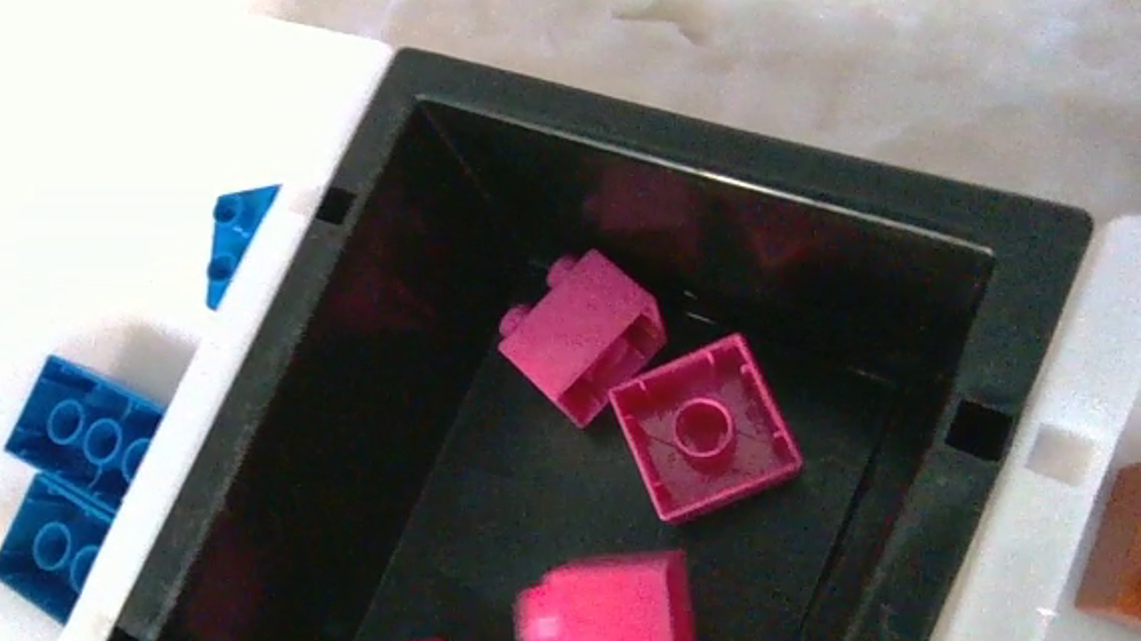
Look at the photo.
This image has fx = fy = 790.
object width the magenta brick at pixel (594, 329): 1.2 inches
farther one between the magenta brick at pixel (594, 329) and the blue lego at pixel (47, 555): the blue lego
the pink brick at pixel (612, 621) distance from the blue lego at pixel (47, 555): 6.8 inches
